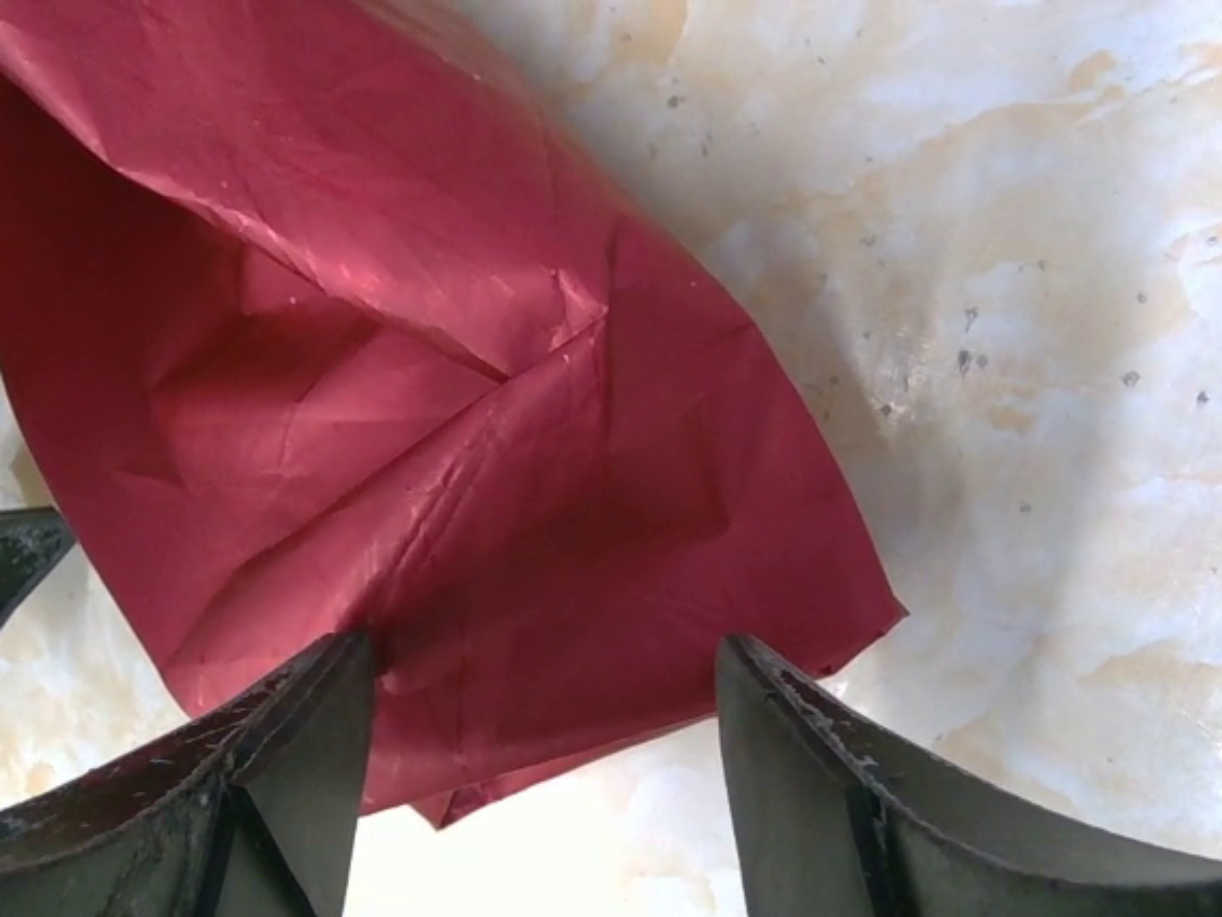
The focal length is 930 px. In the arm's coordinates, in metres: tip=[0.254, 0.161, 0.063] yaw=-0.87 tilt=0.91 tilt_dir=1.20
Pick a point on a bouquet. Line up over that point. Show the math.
Bouquet: pixel (403, 388)
Where the gripper would land: (549, 646)
Offset right in the picture ~ -0.028 m
Offset up in the picture ~ 0.042 m
Picture right, in the arm's axes = (cos(yaw), sin(yaw)) = (cos(-0.87), sin(-0.87)) = (0.645, -0.764)
Picture up, in the arm's axes = (-sin(yaw), cos(yaw)) = (0.764, 0.645)
Move = offset right * picture right + offset up * picture up = -0.028 * (0.645, -0.764) + 0.042 * (0.764, 0.645) = (0.014, 0.048) m
New position = tip + move = (0.254, 0.161) + (0.014, 0.048) = (0.268, 0.209) m
Distance to move = sqrt(0.014**2 + 0.048**2) = 0.050 m
Lined up to begin with (within 0.02 m)? 0.050 >= 0.02, so no
